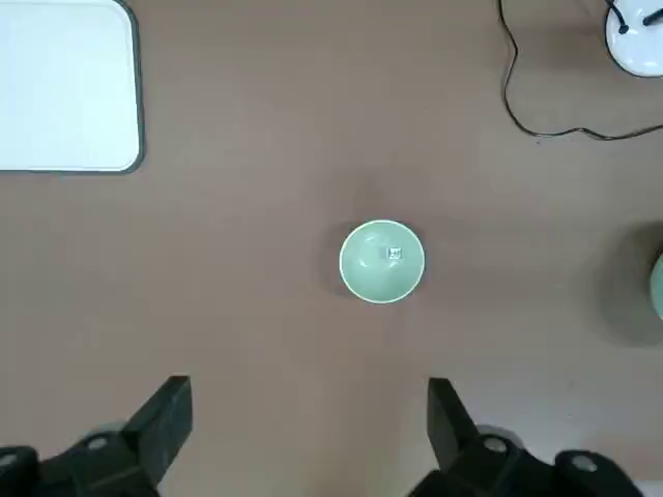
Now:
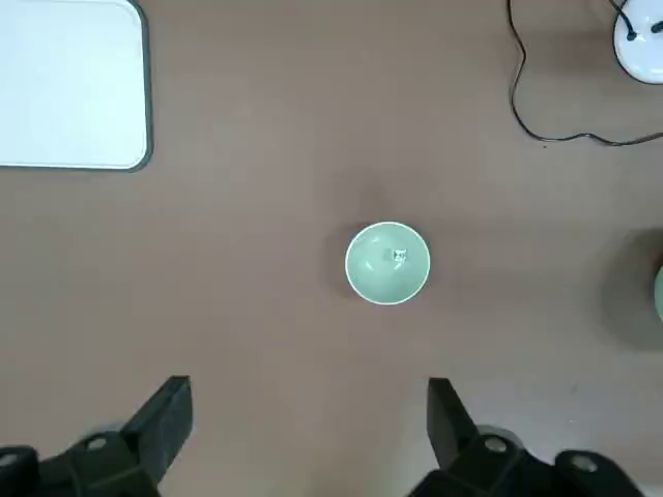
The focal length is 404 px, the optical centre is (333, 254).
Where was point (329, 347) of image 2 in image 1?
[325, 347]
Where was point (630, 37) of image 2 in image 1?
[622, 31]
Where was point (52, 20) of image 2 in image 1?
[42, 23]
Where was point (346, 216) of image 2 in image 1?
[340, 216]
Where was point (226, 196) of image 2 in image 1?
[219, 197]
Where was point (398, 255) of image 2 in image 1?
[392, 253]
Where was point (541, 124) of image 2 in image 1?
[534, 119]
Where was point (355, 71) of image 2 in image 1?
[347, 70]
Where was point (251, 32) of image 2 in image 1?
[241, 32]
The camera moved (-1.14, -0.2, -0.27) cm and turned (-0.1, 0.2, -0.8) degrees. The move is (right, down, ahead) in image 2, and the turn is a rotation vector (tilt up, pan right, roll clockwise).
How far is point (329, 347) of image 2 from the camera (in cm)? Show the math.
In image 1: (325, 347)
Lens distortion: small
With the camera's turn undone = (325, 347) rotated by (0.1, -0.2, 0.8) degrees = (322, 346)
Shift in x = 322 - 329 = -7 px, too small to triangulate
Depth by eye ≈ 65.1 cm
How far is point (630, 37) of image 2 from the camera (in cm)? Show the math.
In image 1: (622, 31)
Lens distortion: small
With the camera's turn undone = (622, 31) rotated by (0.1, -0.2, 0.8) degrees = (623, 35)
Shift in x = 623 - 630 = -7 px, too small to triangulate
Depth by eye ≈ 55.2 cm
